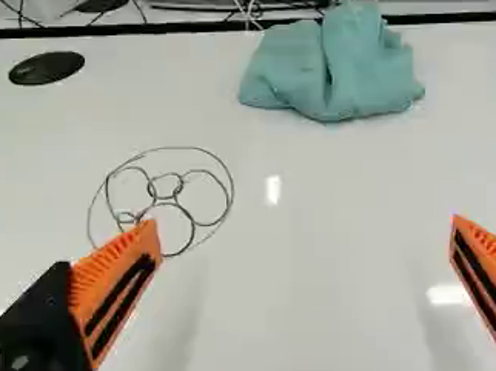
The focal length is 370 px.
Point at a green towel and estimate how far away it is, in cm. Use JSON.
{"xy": [342, 68], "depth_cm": 42.2}
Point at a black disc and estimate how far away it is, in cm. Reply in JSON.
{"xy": [45, 68], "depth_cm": 47.0}
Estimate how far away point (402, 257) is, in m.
0.270
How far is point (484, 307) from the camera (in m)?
0.147
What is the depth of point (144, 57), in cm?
50.0
